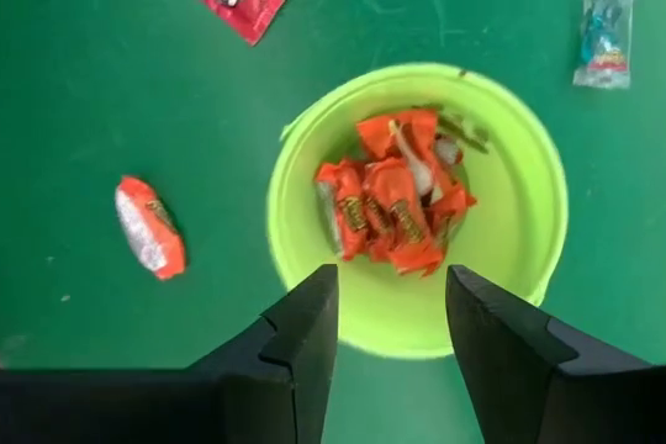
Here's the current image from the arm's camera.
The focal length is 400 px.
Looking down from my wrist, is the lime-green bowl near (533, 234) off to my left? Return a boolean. false
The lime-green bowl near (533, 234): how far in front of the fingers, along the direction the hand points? 10.4cm
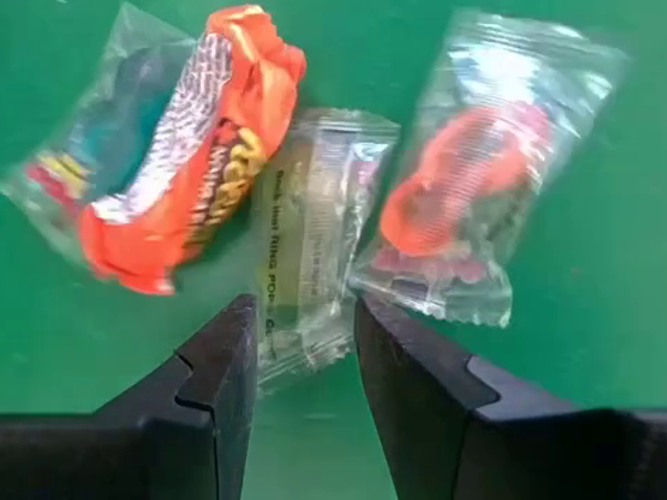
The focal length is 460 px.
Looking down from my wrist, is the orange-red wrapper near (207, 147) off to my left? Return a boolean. true
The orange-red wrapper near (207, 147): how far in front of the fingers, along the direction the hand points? 2.1cm
